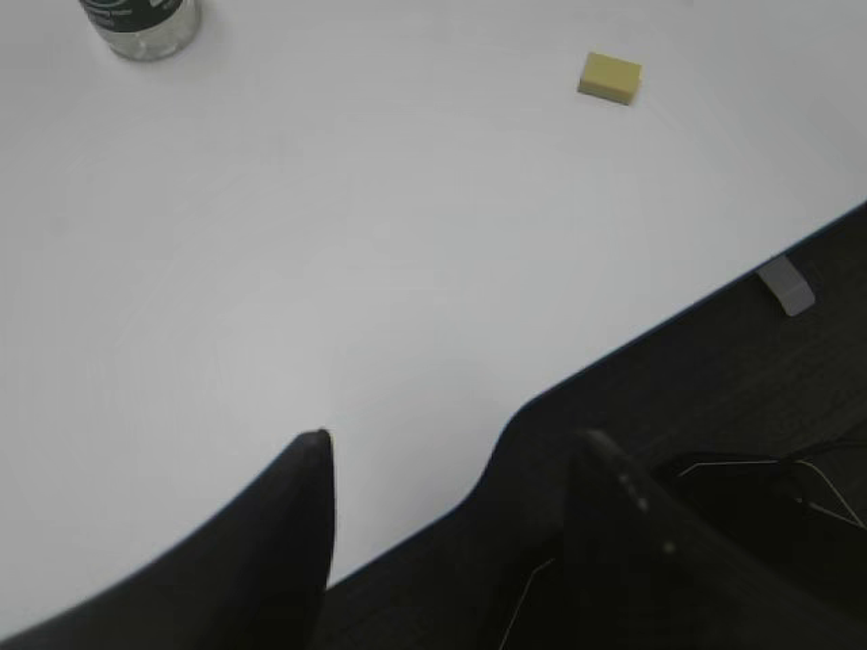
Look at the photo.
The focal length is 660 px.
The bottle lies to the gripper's left.
